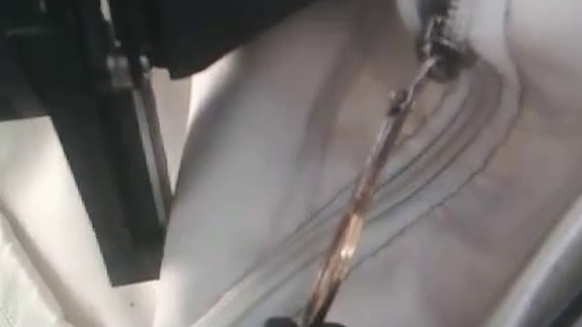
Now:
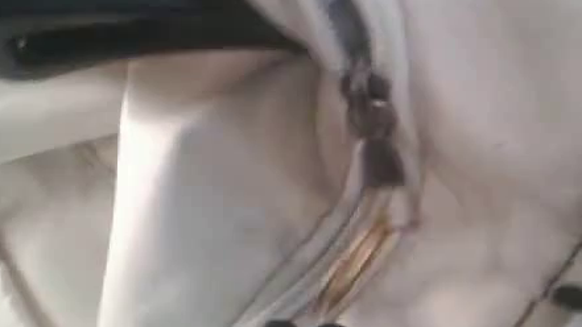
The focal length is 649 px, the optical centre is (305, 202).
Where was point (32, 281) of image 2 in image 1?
[30, 229]
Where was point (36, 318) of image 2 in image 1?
[36, 263]
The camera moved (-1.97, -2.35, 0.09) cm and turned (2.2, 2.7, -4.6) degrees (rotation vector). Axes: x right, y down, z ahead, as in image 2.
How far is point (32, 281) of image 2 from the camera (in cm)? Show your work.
Match in image 1: (30, 229)
Lens distortion: small
With the camera's turn undone = (30, 229) rotated by (-2.2, -2.7, 4.6) degrees = (-10, 231)
Disparity in y = 231 - 281 = -50 px
Pixels from centre = 231 - 202 = 29 px
Depth = (focal length * move down - pixels from centre * move ahead) / disparity = (649 * (-2.35) - 29 * 0.09) / (-50) = (-1525.15 - 2.61) / (-50) = -1527.76 / (-50) = 30.6 cm
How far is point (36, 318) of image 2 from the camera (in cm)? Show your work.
Match in image 1: (36, 263)
Lens distortion: small
With the camera's turn undone = (36, 263) rotated by (-2.2, -2.7, 4.6) degrees = (-7, 266)
Disparity in y = 266 - 318 = -52 px
Pixels from centre = 266 - 202 = 64 px
Depth = (focal length * move down - pixels from centre * move ahead) / disparity = (649 * (-2.35) - 64 * 0.09) / (-52) = (-1525.15 - 5.76) / (-52) = -1530.91 / (-52) = 29.4 cm
